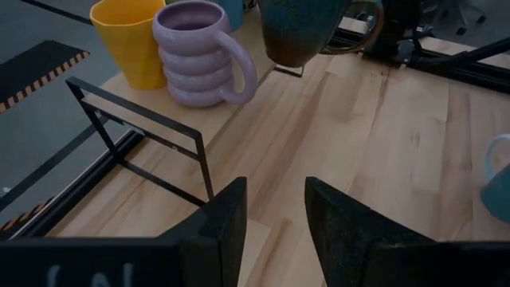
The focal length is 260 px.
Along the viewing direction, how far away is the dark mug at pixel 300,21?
Roughly 28.1cm
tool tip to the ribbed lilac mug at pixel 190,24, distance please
Roughly 26.8cm
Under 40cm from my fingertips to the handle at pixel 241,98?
Yes
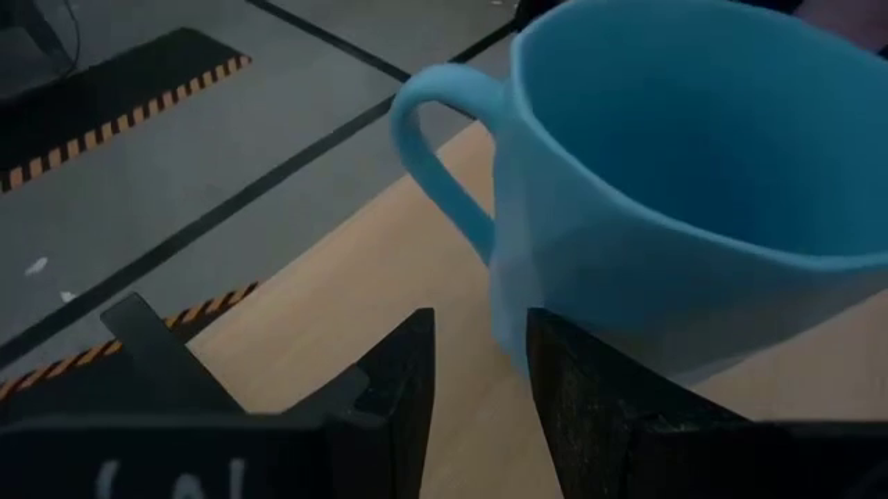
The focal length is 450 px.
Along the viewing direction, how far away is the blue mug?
Roughly 13.3cm
